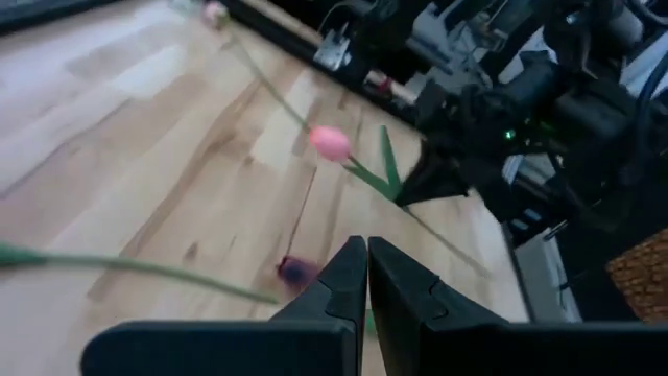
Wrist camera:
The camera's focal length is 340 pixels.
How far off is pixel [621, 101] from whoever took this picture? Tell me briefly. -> Somewhere near 27.1 cm.
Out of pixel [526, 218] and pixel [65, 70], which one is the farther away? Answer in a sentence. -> Pixel [526, 218] is further away.
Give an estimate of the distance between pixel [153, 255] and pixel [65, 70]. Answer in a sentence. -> They're about 24.3 cm apart.
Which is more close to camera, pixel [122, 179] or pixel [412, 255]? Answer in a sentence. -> Pixel [122, 179] sits closer.
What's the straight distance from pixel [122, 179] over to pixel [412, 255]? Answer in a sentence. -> I'd say 34.3 cm.
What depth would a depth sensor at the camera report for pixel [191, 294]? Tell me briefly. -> 27.6 cm.
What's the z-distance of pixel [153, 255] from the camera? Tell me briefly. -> Maybe 28.1 cm.
